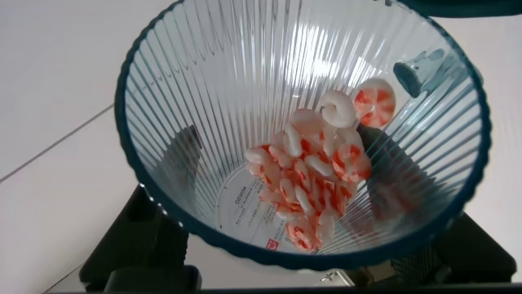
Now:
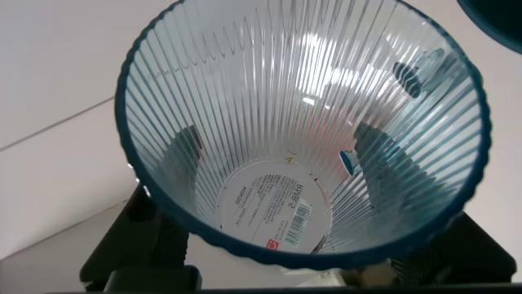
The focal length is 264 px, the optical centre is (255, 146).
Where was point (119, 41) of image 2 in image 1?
[50, 80]
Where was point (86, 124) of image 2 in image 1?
[32, 175]
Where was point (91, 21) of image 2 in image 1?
[14, 64]
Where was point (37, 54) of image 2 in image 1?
out of view
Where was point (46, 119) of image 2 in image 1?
out of view
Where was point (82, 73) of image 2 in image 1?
[16, 121]
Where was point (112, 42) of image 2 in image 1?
[43, 82]
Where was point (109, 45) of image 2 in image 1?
[40, 86]
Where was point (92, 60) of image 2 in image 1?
[24, 106]
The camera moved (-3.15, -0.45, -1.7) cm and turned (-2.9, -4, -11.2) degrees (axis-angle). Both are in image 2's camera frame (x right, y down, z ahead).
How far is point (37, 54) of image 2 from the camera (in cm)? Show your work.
Same point in image 1: out of view, so can't triangulate
Depth by eye ≈ 39.7 cm
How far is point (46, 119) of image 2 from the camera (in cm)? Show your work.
Same point in image 1: out of view, so can't triangulate
Depth by eye ≈ 44.4 cm
